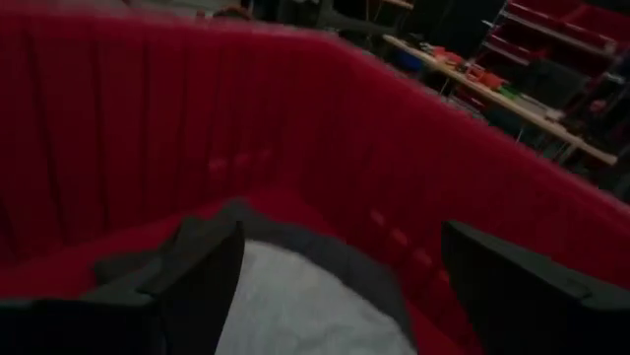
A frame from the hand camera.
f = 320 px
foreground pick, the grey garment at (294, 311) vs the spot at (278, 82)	grey garment at (294, 311)
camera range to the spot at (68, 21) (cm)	19.4
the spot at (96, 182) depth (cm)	26.5
